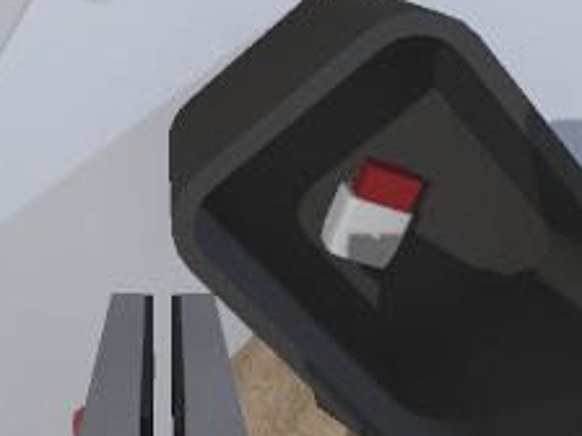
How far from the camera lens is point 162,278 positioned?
0.244 metres

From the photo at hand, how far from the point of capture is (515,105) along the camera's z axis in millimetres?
165

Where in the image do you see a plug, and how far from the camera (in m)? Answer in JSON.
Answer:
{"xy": [370, 214], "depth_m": 0.225}

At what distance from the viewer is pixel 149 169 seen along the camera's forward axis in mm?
223

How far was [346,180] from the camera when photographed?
0.236m

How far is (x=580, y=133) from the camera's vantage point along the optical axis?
0.249 m

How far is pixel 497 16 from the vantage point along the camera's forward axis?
8.77 inches

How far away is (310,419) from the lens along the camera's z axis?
0.694 feet

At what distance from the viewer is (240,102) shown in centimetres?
17.4

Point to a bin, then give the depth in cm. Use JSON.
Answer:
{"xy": [471, 268], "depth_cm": 26.2}
